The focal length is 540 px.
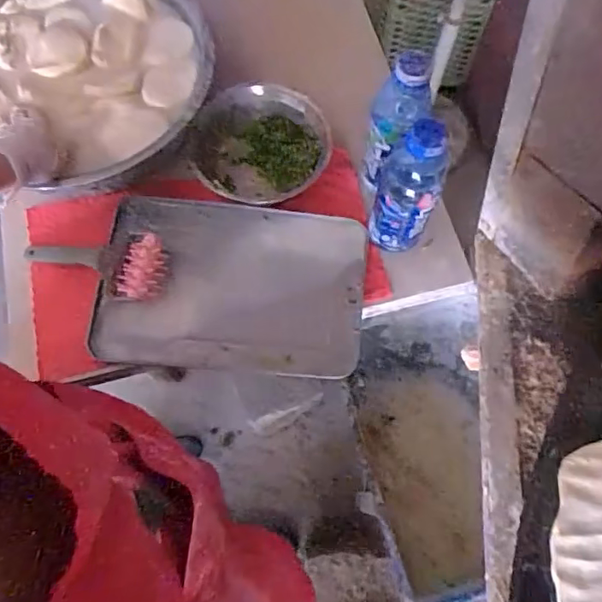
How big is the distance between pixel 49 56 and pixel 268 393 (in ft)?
2.516

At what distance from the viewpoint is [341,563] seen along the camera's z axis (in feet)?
3.651

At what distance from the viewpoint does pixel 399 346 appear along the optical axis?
95.7cm

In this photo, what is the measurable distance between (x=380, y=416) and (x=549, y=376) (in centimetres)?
39.4

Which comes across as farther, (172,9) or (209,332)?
(172,9)

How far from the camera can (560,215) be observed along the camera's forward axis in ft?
1.584

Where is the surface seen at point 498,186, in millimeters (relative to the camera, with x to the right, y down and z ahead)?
(197, -114, 537)

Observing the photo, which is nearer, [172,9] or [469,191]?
[172,9]

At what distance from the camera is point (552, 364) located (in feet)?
1.853

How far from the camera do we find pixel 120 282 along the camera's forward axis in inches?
26.86

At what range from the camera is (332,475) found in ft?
4.214

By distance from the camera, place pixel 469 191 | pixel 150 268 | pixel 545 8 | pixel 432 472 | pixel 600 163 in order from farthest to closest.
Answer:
pixel 469 191, pixel 432 472, pixel 150 268, pixel 600 163, pixel 545 8

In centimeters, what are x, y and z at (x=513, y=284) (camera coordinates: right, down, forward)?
(24.4, -1.9, 61.5)

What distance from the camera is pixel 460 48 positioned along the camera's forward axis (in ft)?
5.194

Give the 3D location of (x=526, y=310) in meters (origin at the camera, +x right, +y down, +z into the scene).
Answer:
(0.250, 0.011, 0.594)

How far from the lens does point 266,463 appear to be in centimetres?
132.4

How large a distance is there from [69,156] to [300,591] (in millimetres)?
639

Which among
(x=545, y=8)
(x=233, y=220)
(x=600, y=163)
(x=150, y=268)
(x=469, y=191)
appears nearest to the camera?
(x=545, y=8)

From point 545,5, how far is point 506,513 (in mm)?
439

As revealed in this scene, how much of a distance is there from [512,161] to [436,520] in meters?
0.602

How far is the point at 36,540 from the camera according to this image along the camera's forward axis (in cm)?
22.8

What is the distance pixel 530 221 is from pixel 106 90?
1.807 ft
